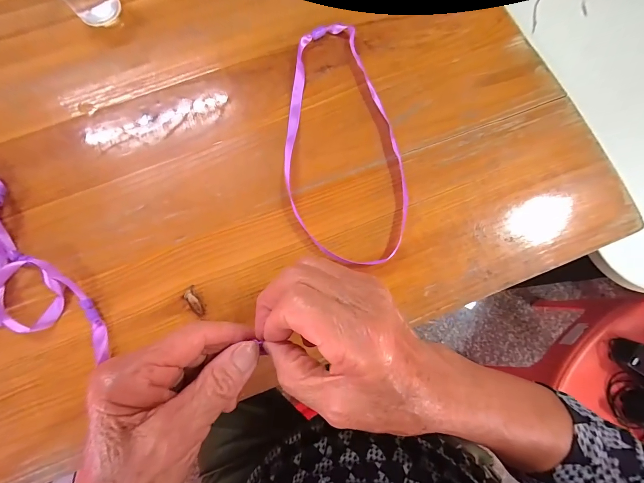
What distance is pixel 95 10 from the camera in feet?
1.070

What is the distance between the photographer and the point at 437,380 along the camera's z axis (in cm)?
16.5

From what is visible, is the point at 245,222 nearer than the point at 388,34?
Yes

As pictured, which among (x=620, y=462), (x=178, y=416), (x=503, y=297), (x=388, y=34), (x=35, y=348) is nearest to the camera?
(x=178, y=416)

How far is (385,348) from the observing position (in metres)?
0.137

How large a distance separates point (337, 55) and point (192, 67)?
15.1 centimetres

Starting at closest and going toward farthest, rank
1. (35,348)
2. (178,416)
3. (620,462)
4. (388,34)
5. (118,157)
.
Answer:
(178,416), (620,462), (35,348), (118,157), (388,34)

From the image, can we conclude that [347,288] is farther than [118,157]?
No

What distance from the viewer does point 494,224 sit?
274 millimetres

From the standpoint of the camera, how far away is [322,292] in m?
0.155

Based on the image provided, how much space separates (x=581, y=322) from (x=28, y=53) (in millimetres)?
1037

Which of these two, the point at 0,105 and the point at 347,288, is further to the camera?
the point at 0,105

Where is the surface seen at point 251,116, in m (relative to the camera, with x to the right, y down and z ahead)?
(-0.069, -0.123, 0.301)

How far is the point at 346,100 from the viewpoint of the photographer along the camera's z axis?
303 mm

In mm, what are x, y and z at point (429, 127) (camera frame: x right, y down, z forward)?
(102, -108, 293)

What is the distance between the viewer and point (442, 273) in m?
0.265

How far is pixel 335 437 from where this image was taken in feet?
1.092

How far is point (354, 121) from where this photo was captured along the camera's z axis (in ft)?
0.972

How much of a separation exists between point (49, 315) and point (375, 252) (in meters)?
0.276

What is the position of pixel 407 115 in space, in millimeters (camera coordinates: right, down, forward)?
(82, -121, 295)

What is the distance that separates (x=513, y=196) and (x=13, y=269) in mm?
437

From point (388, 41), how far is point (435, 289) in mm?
256

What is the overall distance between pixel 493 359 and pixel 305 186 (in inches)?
37.55
